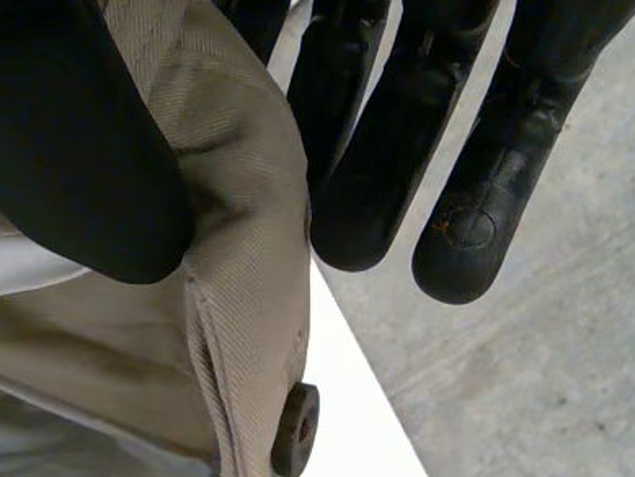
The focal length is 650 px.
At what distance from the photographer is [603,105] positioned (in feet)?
2.296

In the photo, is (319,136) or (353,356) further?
(353,356)

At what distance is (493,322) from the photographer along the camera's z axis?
682mm

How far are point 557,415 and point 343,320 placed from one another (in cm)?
25.2

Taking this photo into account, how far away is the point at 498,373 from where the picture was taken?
0.661m

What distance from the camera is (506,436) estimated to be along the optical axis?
2.088 ft

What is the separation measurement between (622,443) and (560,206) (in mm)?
239

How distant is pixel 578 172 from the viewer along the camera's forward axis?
0.690 m

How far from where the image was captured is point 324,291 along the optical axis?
77.3 centimetres

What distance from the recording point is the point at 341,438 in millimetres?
535

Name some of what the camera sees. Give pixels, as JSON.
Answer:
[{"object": "dark button", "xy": [297, 428]}, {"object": "waistband", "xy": [234, 226]}]

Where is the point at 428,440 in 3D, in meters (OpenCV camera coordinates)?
(0.116, 0.212, 0.673)

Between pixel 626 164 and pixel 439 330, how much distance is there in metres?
0.246

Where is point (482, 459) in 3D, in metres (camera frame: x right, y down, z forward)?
(0.163, 0.220, 0.640)

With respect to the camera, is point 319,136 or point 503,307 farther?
point 503,307

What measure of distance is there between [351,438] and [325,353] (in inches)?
4.26

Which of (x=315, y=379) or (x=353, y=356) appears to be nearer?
(x=315, y=379)

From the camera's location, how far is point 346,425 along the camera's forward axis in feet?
1.851
